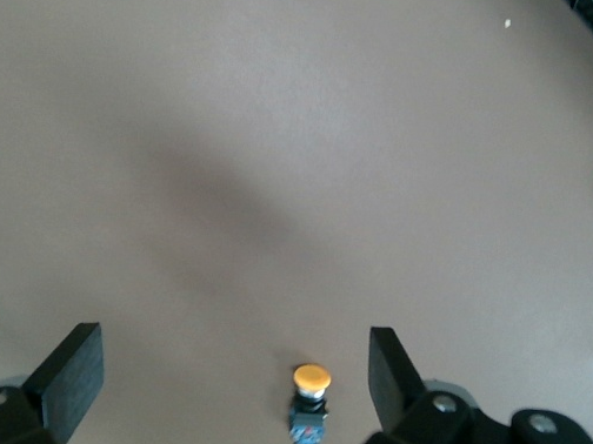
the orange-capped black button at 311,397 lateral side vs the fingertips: right
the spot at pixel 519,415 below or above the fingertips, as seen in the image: below
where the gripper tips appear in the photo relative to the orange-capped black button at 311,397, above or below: above
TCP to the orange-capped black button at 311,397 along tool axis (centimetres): 29.2
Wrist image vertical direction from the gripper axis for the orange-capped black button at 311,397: down
